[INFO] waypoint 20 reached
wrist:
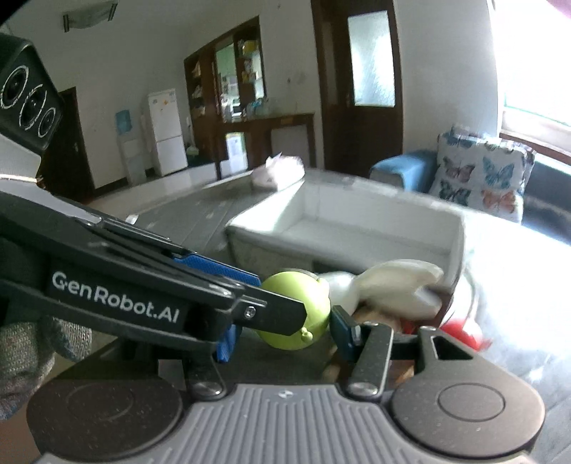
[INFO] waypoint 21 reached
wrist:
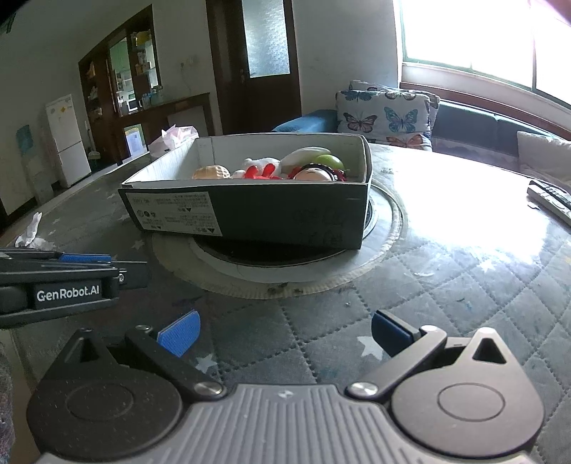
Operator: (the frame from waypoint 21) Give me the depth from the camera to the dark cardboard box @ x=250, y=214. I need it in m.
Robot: approximately 0.25 metres
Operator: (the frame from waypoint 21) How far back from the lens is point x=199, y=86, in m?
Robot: approximately 2.24 metres
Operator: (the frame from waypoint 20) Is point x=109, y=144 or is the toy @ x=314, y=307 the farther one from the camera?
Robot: point x=109, y=144
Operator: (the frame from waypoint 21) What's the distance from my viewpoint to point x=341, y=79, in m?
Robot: approximately 1.69 metres
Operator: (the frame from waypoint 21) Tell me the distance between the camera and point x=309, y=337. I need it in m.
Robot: approximately 0.18 metres
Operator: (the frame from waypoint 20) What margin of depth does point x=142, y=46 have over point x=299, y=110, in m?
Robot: approximately 0.55 metres
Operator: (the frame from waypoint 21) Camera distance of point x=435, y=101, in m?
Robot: approximately 1.29 metres
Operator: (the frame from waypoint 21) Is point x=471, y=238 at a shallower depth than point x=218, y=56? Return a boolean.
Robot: true
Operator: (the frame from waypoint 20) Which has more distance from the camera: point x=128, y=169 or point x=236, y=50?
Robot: point x=128, y=169
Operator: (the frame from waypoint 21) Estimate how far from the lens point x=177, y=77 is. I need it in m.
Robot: approximately 2.25 metres
